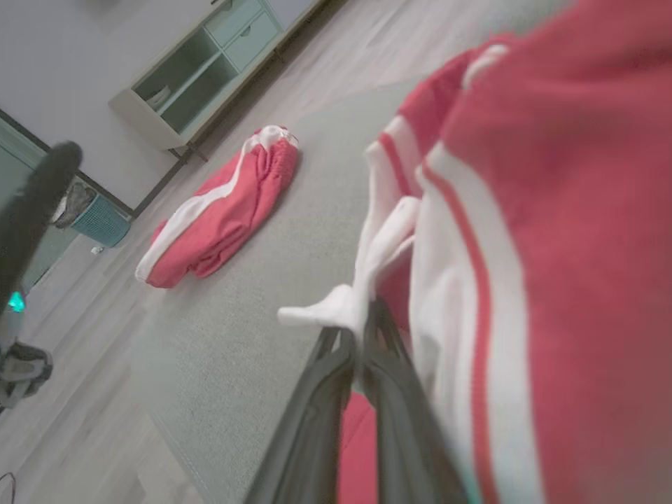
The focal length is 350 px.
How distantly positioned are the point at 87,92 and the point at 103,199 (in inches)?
21.75

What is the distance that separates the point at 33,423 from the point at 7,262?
1.750 metres

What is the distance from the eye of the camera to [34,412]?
4.568 ft

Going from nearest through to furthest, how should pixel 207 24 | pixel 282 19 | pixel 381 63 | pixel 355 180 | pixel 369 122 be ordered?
pixel 355 180
pixel 369 122
pixel 381 63
pixel 207 24
pixel 282 19

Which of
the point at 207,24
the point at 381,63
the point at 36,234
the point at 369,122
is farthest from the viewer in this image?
the point at 207,24

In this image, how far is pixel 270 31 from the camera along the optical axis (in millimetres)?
2234

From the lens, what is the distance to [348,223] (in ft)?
0.963

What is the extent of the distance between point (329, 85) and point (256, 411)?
1.726 meters

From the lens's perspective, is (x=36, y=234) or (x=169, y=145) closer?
(x=36, y=234)

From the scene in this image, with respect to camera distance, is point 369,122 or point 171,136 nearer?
point 369,122

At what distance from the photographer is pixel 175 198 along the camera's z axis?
199.1cm

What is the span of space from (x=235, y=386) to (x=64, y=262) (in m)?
2.875

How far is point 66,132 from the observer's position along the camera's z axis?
6.113ft

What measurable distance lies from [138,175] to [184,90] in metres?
0.560

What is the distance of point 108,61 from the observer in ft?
6.415

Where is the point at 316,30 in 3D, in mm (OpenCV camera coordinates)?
(-138, -1569, 2560)

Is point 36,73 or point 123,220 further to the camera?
point 123,220

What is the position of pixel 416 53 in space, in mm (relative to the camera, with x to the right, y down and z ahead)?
(317, -780, 1395)

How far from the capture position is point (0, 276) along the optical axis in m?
0.141

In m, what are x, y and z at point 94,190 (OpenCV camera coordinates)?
(-1.318, -0.335, 1.958)

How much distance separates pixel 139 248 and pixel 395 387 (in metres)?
2.058

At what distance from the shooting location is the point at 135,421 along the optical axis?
0.951m

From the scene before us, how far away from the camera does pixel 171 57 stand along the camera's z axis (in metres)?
1.986
